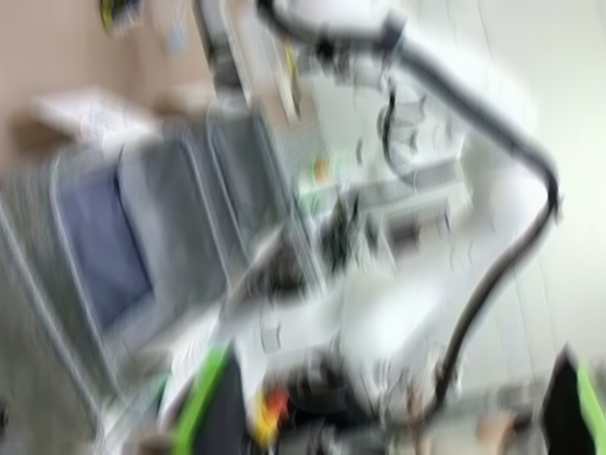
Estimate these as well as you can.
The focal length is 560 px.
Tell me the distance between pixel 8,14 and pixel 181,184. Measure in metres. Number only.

0.306

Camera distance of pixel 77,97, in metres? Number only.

0.642

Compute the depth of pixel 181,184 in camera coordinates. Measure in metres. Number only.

0.714

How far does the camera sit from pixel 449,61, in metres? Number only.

0.629

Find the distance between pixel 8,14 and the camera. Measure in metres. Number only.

0.547

